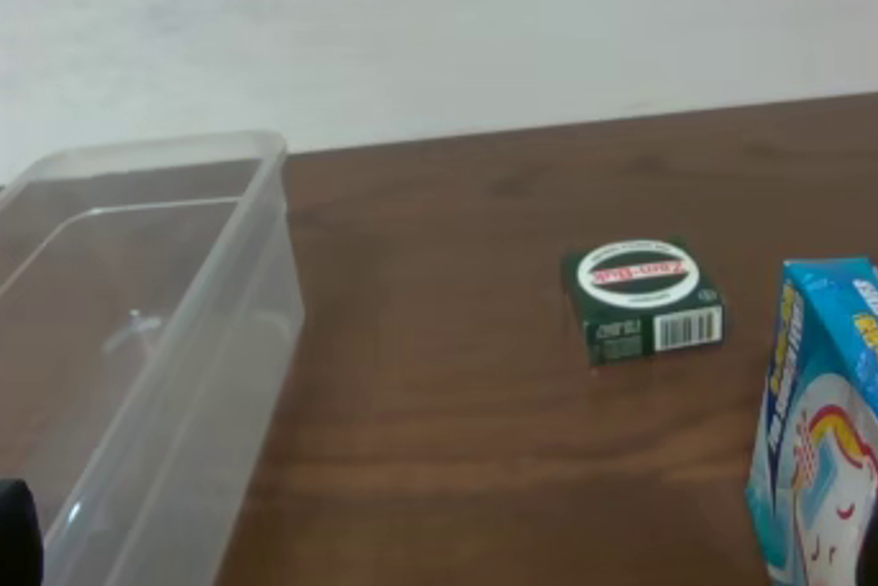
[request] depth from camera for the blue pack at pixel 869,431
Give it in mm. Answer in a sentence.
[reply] It's roughly 194 mm from the lens.
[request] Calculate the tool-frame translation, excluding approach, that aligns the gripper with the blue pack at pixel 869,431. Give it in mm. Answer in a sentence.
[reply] The gripper should go 98 mm to the right and 48 mm down.
